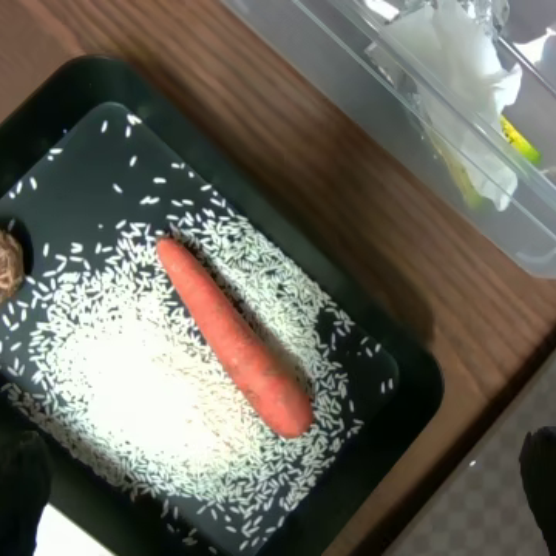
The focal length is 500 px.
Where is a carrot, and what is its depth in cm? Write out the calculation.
Pixel: (269, 386)
Edge pixels: (158, 239), (302, 431)
Size in pixels = sqrt((302 - 158)^2 + (431 - 239)^2) = 240 px
Real size ≈ 13.5 cm
Depth = focal length * real size / size in pixels = 500 * 13.5 / 240 = 28.1 cm
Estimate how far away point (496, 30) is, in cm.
30.5
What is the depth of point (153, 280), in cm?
29.3
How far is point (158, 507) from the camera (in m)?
0.292
